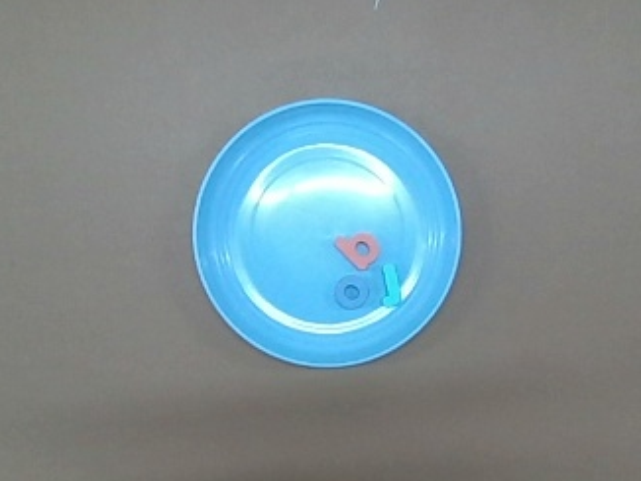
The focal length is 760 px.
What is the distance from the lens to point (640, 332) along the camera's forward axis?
58.7 cm

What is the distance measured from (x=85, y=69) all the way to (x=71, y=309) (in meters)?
0.182

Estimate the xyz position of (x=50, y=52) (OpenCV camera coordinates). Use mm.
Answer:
(-203, -141, 588)

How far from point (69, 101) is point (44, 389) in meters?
0.223

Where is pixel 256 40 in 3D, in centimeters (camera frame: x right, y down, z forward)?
(-4.8, -14.9, 58.7)

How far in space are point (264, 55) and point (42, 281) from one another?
242 mm

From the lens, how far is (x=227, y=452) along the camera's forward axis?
1.927ft

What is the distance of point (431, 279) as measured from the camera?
0.572 metres

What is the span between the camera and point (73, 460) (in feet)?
1.929

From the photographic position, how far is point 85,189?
58.8 centimetres

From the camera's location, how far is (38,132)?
0.588 m

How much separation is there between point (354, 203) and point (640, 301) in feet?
0.772

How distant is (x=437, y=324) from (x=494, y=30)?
22.8 cm

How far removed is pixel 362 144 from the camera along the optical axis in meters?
0.580

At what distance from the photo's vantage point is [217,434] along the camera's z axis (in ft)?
1.927

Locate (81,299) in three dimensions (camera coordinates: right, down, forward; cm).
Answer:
(-18.4, 4.6, 58.8)

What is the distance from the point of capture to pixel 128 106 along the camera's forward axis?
0.588 metres

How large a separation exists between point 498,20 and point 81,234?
356 mm
